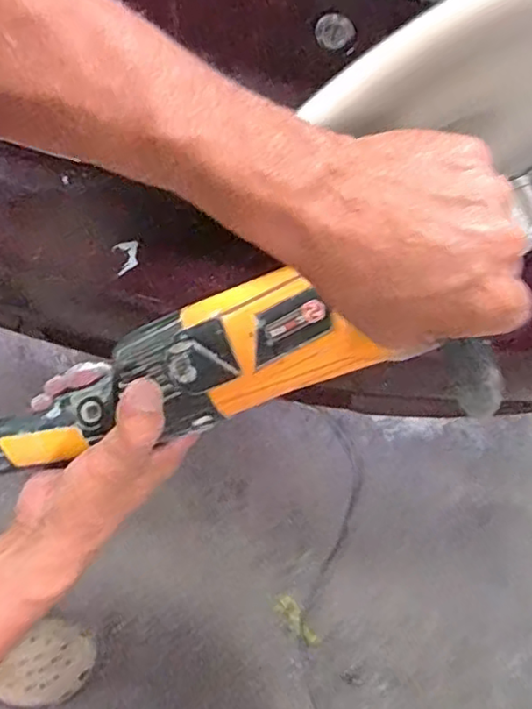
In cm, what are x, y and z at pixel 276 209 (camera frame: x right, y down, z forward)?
(0.4, -5.8, 24.4)

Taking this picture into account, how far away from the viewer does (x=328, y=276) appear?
25.7 cm

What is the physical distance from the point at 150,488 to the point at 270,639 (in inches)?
31.28

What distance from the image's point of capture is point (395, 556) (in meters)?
1.148

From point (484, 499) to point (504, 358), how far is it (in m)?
0.551

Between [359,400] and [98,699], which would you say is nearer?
[359,400]

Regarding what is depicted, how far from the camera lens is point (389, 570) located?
44.90 inches

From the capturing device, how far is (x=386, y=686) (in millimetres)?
1066

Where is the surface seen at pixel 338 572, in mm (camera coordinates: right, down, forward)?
(130, 381, 1129)

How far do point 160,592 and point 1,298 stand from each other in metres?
0.583

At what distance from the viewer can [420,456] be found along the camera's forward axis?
119.5cm

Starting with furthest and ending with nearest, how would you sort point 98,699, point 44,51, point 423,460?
1. point 423,460
2. point 98,699
3. point 44,51

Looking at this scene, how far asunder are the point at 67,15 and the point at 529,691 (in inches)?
46.46

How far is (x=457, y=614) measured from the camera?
1109 mm

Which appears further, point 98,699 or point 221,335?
point 98,699

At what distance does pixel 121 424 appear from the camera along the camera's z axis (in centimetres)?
35.7

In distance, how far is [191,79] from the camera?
0.789 feet

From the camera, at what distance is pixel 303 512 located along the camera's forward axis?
1.159 m

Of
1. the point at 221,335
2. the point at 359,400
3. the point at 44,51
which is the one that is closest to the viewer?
the point at 44,51

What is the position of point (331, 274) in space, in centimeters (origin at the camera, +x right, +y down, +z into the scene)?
(2.7, -3.3, 25.5)

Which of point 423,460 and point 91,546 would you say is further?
point 423,460

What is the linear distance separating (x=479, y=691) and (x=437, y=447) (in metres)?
0.398

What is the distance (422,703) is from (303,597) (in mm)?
247
